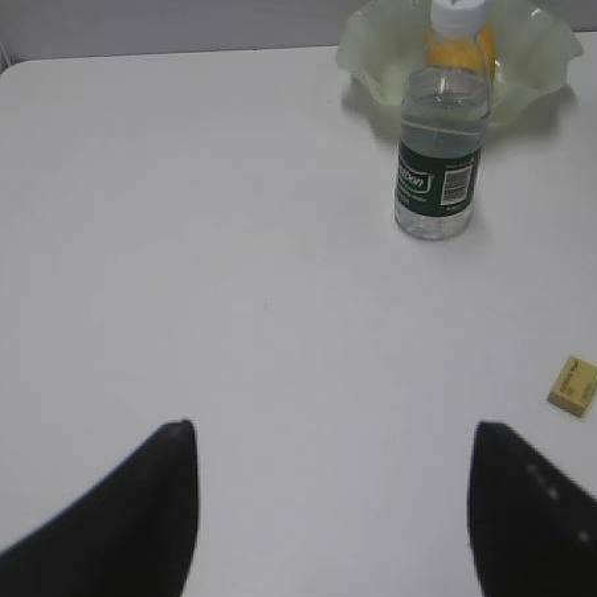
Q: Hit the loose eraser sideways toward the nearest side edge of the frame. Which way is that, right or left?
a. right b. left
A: a
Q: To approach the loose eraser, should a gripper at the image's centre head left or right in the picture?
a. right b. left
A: a
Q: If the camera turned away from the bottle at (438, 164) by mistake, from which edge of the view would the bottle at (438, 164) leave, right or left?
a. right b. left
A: a
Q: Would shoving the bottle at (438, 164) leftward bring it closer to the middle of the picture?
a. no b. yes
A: b
